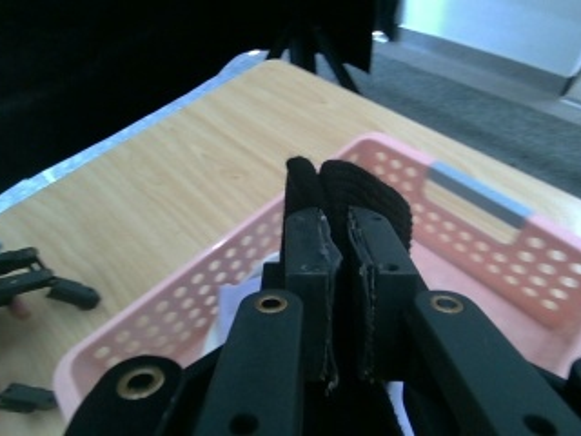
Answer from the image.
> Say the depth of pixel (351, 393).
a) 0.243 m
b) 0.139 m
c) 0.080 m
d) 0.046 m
c
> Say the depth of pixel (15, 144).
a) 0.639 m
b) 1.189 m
b
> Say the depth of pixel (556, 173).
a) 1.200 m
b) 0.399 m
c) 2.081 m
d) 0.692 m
a
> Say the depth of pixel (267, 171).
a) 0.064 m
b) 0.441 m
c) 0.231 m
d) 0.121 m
b
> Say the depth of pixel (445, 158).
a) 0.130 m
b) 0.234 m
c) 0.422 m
c
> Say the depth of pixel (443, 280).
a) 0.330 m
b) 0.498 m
a
